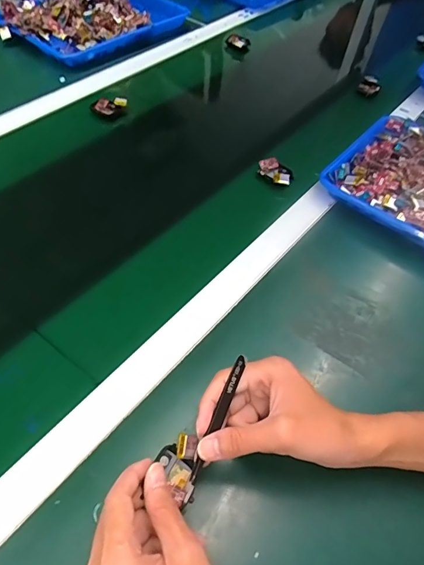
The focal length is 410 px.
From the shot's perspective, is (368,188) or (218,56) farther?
(218,56)

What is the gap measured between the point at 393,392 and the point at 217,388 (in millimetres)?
196

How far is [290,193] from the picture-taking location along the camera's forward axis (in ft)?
1.960

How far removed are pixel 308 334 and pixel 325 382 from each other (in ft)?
0.190

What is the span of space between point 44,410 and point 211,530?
18.2 cm

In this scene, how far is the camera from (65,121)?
68.9 centimetres

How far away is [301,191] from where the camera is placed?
593 mm

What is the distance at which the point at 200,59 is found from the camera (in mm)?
2007

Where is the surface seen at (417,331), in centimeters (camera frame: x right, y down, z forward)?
(23.1, 5.6, 46.5)

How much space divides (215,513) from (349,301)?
0.280m

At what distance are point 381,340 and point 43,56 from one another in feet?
2.427

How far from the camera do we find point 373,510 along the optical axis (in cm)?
33.5

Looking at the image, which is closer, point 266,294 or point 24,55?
point 266,294

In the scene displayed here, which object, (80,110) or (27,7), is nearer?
(80,110)

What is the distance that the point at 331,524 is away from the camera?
0.327 m

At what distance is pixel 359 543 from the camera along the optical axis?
321 millimetres

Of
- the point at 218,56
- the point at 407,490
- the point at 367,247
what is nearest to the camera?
the point at 407,490

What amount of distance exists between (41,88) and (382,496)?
2.521ft

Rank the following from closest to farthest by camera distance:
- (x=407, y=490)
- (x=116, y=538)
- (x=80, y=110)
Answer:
(x=116, y=538)
(x=407, y=490)
(x=80, y=110)

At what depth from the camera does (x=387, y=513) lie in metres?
0.334

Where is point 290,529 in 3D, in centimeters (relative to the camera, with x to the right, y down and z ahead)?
(6.4, 20.1, 32.3)

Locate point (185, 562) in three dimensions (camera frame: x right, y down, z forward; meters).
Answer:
(-0.016, 0.176, 0.247)

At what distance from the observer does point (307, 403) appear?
12.48 inches
